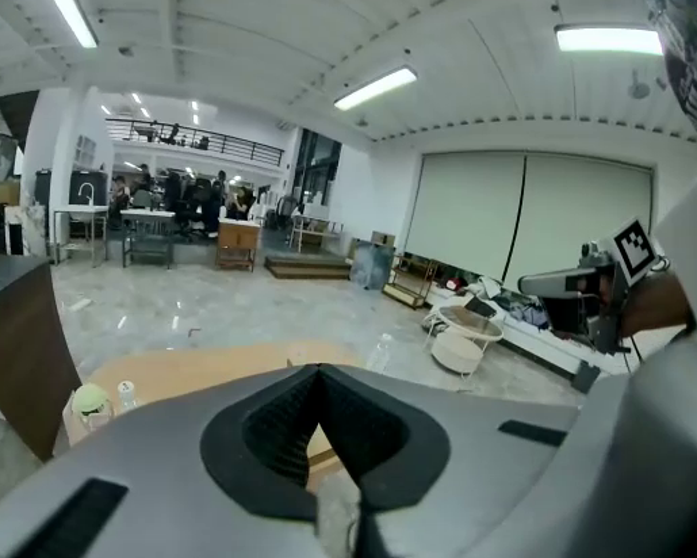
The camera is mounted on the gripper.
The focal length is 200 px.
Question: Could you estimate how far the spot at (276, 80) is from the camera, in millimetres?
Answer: Around 2003 millimetres

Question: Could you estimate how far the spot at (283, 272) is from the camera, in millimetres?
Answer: Around 3052 millimetres

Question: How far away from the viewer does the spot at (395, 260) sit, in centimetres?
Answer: Around 375.3 centimetres

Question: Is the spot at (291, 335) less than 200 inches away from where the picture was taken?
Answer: Yes

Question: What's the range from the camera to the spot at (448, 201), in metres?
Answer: Around 3.160 metres

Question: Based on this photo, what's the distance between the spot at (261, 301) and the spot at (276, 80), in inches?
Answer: Around 120.3 inches

